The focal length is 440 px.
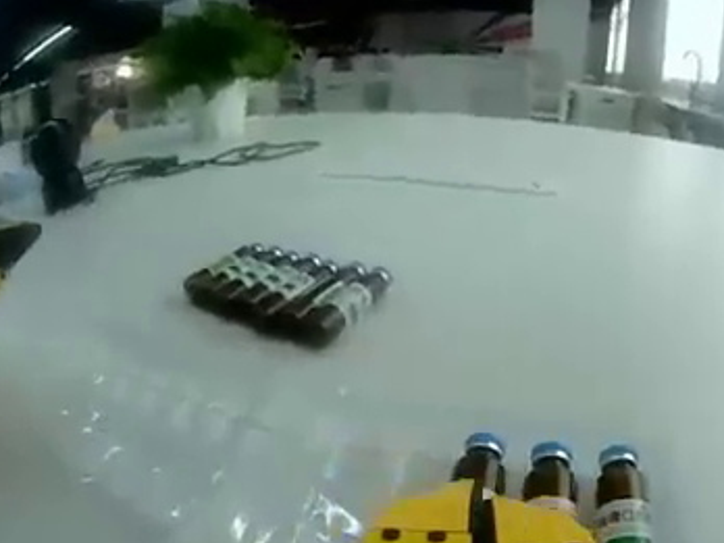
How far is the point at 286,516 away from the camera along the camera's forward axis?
0.141 metres

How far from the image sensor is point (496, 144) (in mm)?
694

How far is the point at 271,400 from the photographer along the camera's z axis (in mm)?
198

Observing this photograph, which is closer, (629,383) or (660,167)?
(629,383)

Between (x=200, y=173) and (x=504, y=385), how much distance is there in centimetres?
60.3

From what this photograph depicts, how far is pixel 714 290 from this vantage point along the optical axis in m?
0.232

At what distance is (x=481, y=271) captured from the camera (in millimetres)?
291

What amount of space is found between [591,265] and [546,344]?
0.108 meters

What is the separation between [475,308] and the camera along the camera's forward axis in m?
0.250

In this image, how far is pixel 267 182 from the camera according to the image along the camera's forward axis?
55.3cm

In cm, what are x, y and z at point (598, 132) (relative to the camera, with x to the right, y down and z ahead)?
(51.2, -32.4, 85.2)

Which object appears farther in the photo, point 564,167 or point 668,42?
point 668,42

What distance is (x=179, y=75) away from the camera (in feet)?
2.783

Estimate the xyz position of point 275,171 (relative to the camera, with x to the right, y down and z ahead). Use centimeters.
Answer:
(-12.6, -13.6, 60.1)

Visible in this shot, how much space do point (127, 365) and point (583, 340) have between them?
0.854 feet

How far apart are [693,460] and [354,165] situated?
20.97 inches

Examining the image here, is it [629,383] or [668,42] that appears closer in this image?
[629,383]
